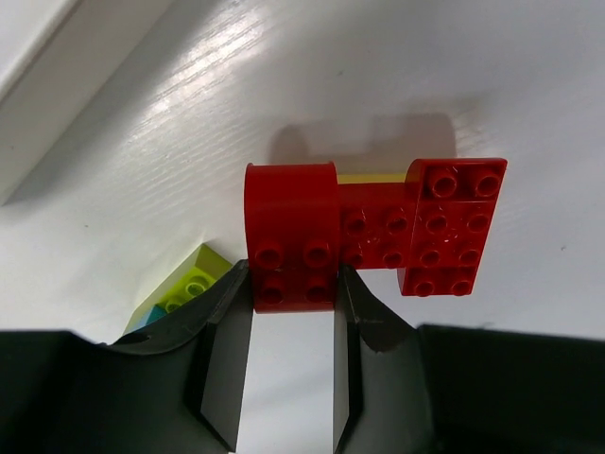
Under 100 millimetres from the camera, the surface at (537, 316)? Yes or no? no
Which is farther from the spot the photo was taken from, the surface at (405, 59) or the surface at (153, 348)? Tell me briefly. I think the surface at (405, 59).
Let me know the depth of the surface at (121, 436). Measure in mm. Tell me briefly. The surface at (121, 436) sits about 51 millimetres away.
